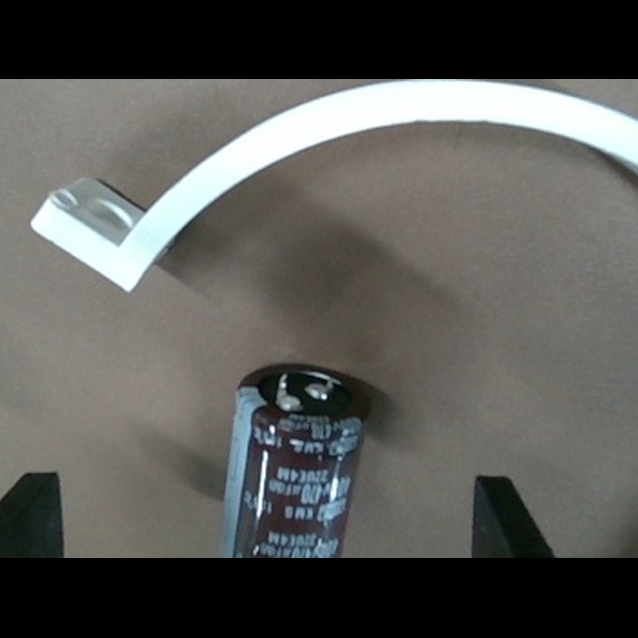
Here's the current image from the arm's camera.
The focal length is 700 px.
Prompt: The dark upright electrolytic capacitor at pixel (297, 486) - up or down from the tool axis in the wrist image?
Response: Up

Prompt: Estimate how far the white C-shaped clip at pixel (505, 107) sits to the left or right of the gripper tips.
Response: Right: 4.5 cm

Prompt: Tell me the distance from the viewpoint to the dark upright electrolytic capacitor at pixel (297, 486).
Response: 15.0 cm

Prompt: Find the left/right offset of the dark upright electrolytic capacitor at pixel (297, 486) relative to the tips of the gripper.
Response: Right: 0.7 cm

